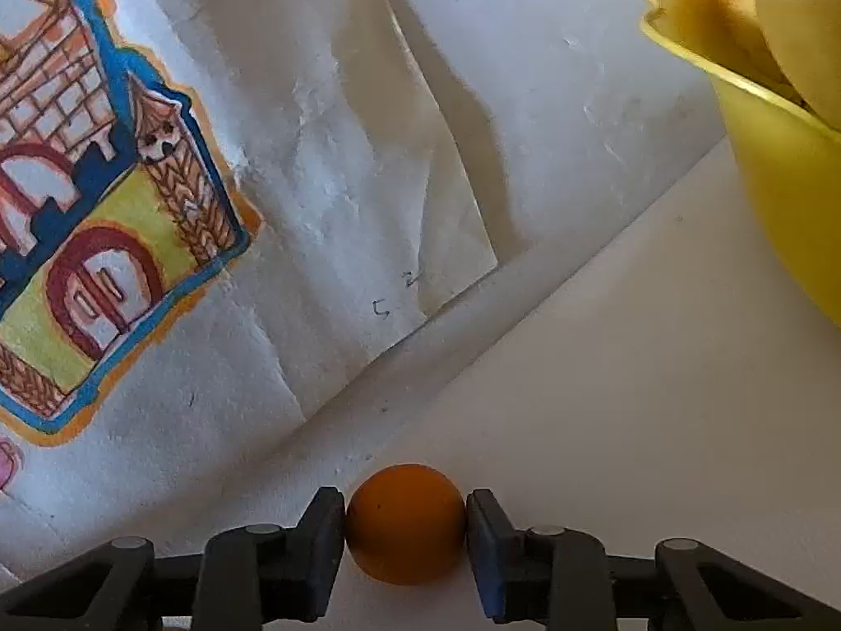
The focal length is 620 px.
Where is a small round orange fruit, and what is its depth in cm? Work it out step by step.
Position in the image: (404, 524)
Endpoints: (405, 464), (405, 584)
Size in the image = 584 − 464 = 120 px
Real size ≈ 2.9 cm
Distance from the camera = focal length × real size ÷ size in the image = 620 × 2.9 ÷ 120 = 15.0 cm
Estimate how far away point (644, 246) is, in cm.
20.3
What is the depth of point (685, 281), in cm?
18.7
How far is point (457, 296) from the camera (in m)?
0.193
